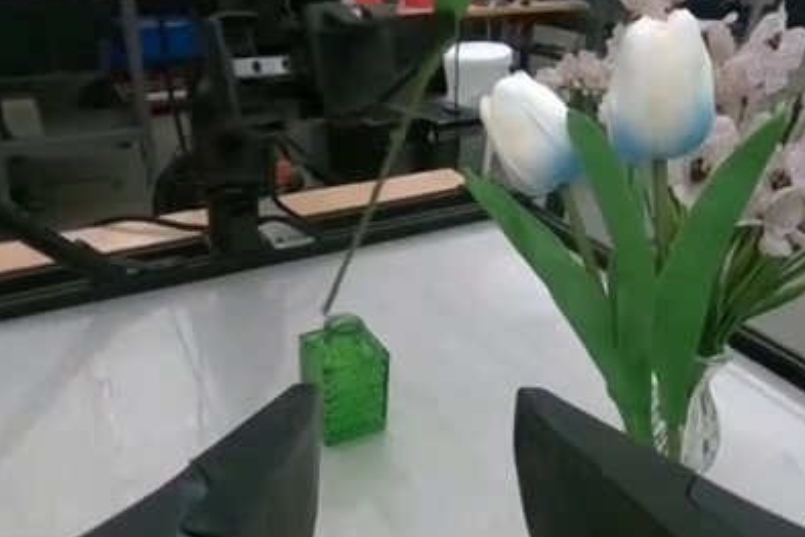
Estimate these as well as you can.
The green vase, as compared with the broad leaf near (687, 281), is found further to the left in the image.
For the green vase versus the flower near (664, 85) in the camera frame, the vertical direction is down.
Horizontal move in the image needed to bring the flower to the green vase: left.
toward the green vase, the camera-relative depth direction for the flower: farther
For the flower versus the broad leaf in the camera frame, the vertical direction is up.
